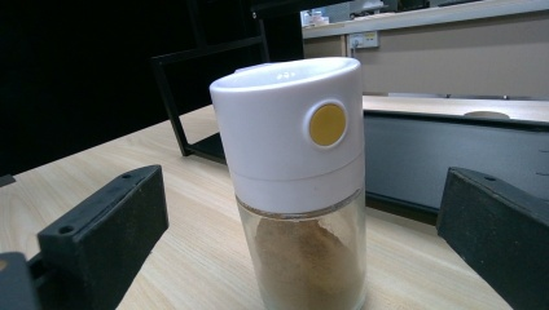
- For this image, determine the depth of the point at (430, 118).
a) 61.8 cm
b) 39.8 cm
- b)
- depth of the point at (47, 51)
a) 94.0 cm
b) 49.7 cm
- a)
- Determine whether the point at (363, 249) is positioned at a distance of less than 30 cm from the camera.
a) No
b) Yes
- b)
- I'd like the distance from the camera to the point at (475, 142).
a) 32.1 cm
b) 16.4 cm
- a)
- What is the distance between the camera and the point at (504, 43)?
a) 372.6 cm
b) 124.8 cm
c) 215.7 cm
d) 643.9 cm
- b)
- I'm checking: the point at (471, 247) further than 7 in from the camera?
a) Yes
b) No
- b)
